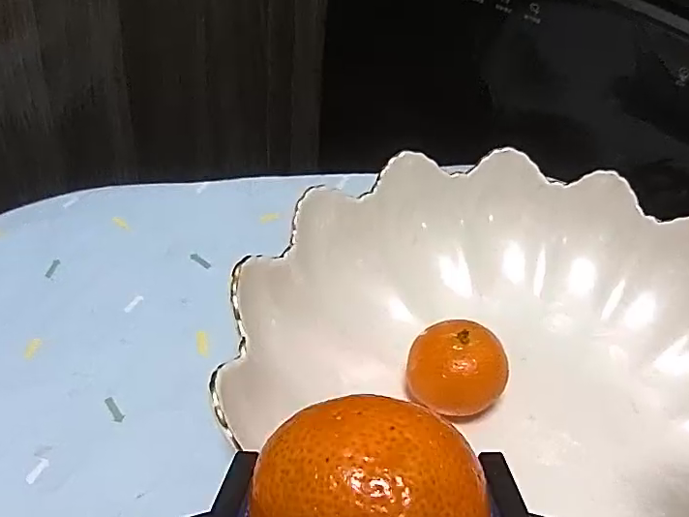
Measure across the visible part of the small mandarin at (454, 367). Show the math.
Actual size ≈ 4.7 cm
Edges: (410, 345), (503, 392)
Size in the image = √((503 - 410)² + (392 - 345)²) = 104 px
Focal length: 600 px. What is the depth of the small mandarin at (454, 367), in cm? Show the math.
Depth = focal length × actual size / size in the image = 600 × 4.7 / 104 = 27.1 cm
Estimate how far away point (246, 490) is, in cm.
9.8
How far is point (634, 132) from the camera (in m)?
0.426
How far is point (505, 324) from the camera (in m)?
0.318
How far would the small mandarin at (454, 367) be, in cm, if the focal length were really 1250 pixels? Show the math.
Depth = focal length × actual size / size in the image = 1250 × 4.7 / 104 = 56.5 cm
